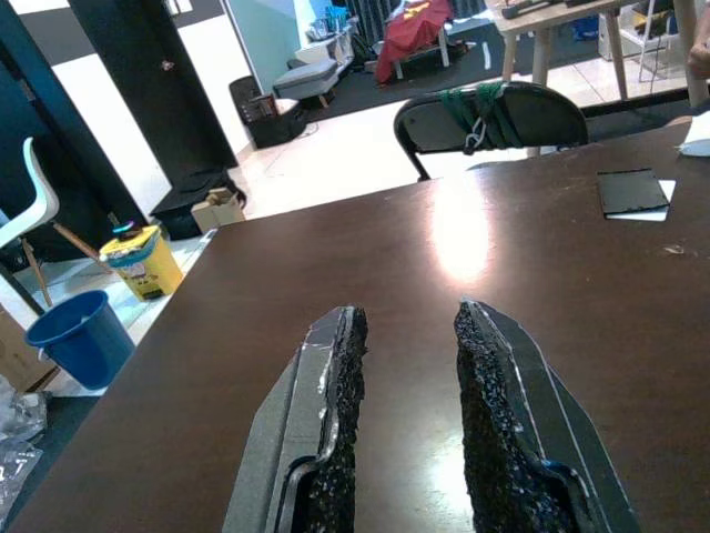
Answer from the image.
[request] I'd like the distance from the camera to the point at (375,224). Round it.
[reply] 57 centimetres
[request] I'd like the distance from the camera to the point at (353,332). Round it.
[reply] 10 centimetres
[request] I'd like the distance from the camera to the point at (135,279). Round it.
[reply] 160 centimetres
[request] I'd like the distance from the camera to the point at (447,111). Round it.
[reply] 88 centimetres
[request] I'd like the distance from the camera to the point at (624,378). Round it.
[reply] 30 centimetres
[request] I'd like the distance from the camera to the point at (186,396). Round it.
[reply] 41 centimetres
